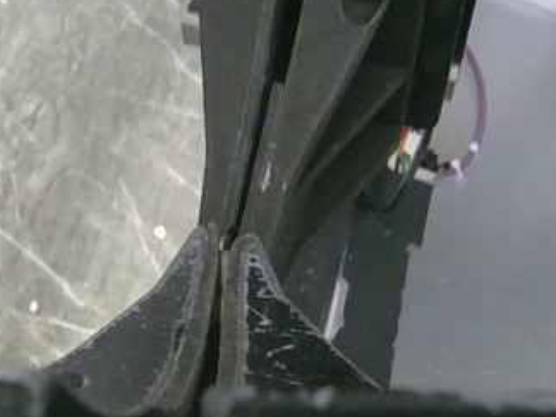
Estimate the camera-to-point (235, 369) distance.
8.3 cm
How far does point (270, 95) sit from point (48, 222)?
42.2 cm
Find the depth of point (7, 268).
51.6 cm
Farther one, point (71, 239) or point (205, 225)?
point (71, 239)
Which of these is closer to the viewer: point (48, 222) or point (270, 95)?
point (270, 95)
